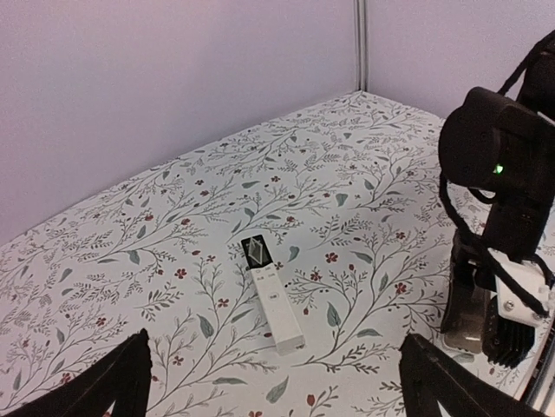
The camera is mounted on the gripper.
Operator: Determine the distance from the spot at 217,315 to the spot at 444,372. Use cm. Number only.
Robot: 28.9
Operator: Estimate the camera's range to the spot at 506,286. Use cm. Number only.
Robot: 15.4
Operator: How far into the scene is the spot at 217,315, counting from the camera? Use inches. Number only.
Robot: 12.5
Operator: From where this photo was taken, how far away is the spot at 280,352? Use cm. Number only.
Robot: 27.2
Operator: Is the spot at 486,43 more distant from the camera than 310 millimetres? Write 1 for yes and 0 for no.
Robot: 1
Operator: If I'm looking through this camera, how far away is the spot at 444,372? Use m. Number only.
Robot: 0.064
